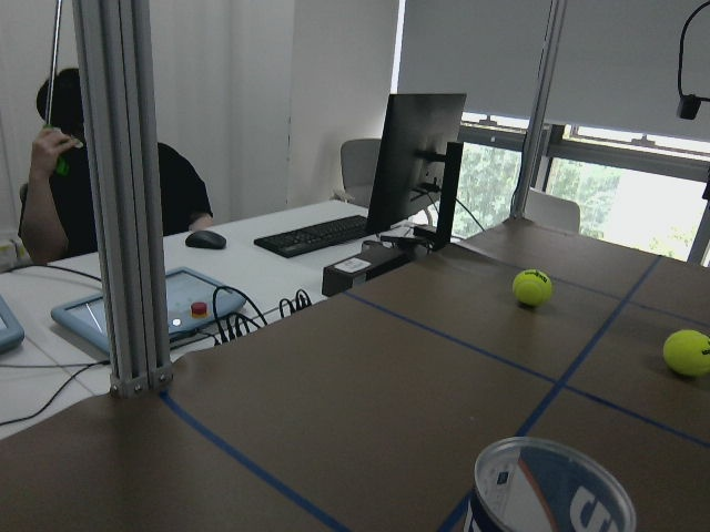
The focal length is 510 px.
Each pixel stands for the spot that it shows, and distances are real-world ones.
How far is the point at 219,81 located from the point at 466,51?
131.0 cm

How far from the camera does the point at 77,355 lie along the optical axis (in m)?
0.86

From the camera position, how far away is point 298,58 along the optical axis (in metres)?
2.35

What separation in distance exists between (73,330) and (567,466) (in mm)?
861

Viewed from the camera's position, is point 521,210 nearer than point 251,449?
No

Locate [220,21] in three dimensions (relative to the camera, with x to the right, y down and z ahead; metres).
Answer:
(-0.645, -1.181, 2.460)

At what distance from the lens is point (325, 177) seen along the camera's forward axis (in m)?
2.75

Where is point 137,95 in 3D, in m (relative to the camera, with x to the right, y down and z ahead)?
(-0.216, -0.171, 0.509)

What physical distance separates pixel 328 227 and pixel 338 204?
0.37 m

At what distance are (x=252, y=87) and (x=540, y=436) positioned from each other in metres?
2.26

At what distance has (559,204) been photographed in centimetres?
215.3

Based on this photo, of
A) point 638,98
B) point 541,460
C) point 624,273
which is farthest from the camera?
point 638,98

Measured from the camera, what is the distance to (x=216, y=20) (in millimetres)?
2465

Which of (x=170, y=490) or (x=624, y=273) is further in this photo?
(x=624, y=273)

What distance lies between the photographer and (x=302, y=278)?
4.041ft

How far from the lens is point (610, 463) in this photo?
58.0 centimetres

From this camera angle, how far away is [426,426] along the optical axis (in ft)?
2.01

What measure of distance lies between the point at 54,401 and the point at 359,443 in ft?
1.56

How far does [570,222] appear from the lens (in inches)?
84.05

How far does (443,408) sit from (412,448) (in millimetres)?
89

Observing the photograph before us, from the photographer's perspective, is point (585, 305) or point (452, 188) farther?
point (452, 188)

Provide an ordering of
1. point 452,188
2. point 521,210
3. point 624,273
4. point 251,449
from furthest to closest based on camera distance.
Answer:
point 521,210, point 452,188, point 624,273, point 251,449

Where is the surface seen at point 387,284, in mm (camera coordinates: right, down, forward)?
(63, 31, 989)
